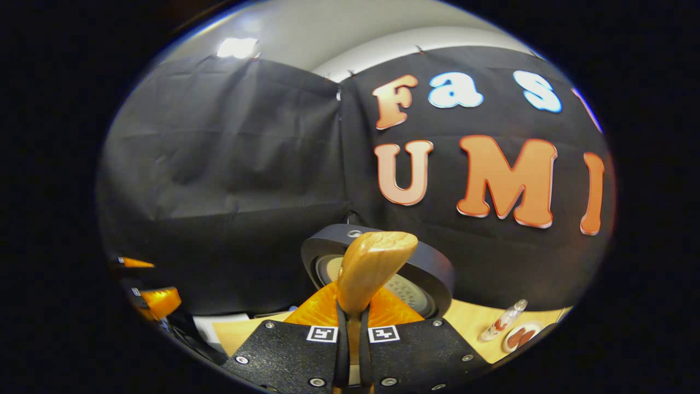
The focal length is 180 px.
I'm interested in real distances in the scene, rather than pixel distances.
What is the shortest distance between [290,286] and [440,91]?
1.53 metres

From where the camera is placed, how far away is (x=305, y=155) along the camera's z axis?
88.6 cm

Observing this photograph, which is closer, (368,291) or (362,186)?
(368,291)

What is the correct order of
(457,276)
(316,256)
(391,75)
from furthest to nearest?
(391,75) > (457,276) > (316,256)

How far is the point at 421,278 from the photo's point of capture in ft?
0.46

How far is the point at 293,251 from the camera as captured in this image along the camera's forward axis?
95.0cm

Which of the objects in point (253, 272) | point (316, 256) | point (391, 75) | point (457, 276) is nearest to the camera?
point (316, 256)

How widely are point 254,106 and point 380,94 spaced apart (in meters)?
0.70

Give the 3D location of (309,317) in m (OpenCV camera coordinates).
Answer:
(-0.025, 0.077, 0.078)

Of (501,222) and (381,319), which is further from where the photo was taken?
(501,222)

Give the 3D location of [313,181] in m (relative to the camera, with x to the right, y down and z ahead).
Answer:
(-0.206, -0.114, 0.916)

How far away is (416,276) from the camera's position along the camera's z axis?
0.14 metres

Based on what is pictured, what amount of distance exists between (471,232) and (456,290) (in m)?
0.30

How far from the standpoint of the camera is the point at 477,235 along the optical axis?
505 mm

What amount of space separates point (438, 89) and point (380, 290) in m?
0.82

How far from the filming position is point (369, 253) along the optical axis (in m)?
0.08

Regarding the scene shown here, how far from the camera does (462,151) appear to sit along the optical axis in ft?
1.73

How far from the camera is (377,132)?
2.712ft

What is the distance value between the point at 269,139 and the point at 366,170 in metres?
0.55

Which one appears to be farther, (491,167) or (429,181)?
(429,181)

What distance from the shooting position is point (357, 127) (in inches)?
35.86

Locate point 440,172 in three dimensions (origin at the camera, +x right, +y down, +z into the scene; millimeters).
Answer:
(342, -120, 608)

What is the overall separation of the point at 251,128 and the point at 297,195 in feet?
1.63
